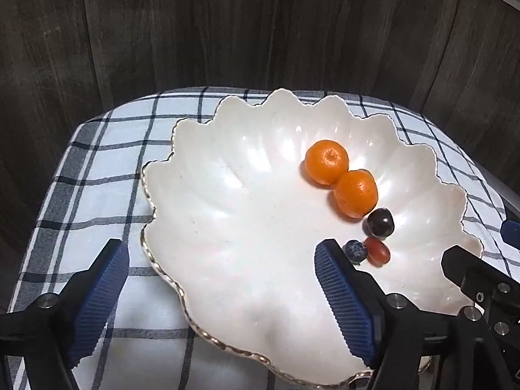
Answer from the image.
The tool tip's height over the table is 0.10 m.
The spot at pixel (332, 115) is 0.05 m above the table.
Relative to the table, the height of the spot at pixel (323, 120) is 0.04 m.
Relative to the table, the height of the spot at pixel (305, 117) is 0.04 m.
